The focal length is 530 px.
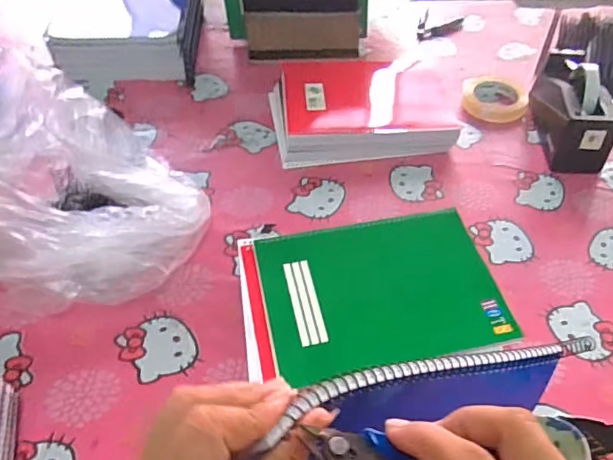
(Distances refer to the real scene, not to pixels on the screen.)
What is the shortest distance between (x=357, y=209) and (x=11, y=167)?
42.9 cm

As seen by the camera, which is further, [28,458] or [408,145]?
[408,145]

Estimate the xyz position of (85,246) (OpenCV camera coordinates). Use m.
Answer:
(-0.227, 0.021, 0.601)

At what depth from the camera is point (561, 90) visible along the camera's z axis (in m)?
0.773

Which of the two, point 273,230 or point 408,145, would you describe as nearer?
point 273,230

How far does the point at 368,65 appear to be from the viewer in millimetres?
941

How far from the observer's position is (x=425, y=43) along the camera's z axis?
1.062 metres

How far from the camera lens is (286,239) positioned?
0.629m

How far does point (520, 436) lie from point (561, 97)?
2.263 feet

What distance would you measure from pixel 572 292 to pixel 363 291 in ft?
0.873

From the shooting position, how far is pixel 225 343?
585mm

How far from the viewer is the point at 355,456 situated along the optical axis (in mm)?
213

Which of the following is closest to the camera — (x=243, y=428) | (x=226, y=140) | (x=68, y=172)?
(x=243, y=428)

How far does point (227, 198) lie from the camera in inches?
29.80

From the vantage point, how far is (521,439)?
0.199 meters

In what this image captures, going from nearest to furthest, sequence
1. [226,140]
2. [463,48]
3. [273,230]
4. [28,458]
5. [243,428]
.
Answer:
[243,428], [28,458], [273,230], [226,140], [463,48]

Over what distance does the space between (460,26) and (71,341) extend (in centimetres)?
93.9

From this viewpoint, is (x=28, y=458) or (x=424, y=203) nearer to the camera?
(x=28, y=458)

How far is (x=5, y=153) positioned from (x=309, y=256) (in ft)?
1.309

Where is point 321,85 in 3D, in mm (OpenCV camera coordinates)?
(30, -222, 879)

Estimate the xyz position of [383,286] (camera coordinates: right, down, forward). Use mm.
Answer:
(86, 64, 580)

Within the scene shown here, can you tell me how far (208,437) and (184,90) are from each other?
2.742ft

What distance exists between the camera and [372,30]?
109.1 cm
